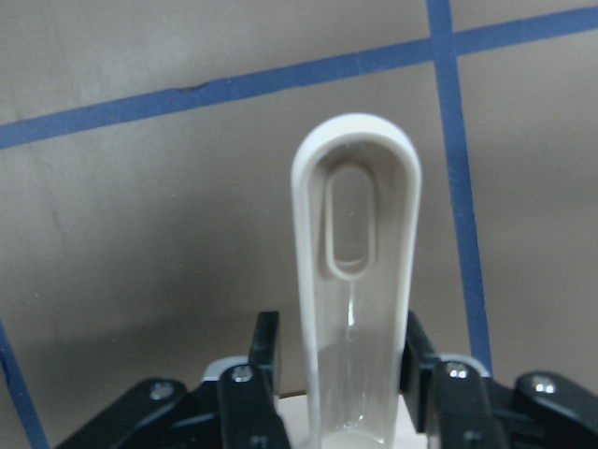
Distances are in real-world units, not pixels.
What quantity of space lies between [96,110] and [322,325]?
5.40 inches

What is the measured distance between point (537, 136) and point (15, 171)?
0.239m

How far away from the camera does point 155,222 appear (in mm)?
206

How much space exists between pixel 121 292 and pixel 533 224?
200mm

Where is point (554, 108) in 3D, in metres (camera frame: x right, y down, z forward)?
(0.110, -0.051, 0.194)

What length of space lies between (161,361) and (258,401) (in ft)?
0.480

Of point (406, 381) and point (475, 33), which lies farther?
point (475, 33)

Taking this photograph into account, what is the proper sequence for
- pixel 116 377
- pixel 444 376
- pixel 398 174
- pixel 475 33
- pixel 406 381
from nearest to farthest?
pixel 444 376 → pixel 406 381 → pixel 398 174 → pixel 475 33 → pixel 116 377

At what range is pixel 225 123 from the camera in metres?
0.196

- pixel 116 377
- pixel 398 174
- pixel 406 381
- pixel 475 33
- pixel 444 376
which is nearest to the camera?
pixel 444 376

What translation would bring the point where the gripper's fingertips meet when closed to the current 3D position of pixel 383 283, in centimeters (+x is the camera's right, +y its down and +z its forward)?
(1.9, -1.5, 1.2)

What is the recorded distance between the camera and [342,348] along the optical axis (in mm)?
177

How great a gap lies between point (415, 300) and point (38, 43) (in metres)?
0.207

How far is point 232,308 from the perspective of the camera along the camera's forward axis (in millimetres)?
215

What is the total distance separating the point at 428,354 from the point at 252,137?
0.122m

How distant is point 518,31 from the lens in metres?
0.187

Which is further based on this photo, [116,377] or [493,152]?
[116,377]

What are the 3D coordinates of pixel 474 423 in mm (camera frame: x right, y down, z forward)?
(31, 37, 80)

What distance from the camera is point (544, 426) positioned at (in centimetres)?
9.6

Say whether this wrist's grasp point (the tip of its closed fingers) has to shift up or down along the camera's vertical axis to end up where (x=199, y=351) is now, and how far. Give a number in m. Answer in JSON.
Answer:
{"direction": "down", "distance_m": 0.026}

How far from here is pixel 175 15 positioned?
0.187 meters

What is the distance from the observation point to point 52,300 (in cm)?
21.4

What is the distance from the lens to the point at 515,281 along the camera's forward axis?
0.211 metres

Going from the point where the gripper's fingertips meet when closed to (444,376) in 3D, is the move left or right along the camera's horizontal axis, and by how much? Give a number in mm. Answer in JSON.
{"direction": "right", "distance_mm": 22}

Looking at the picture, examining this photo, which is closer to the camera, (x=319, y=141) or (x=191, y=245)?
(x=319, y=141)

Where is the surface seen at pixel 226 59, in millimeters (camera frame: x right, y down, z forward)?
(-35, -71, 190)

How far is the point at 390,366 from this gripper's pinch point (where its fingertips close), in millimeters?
25
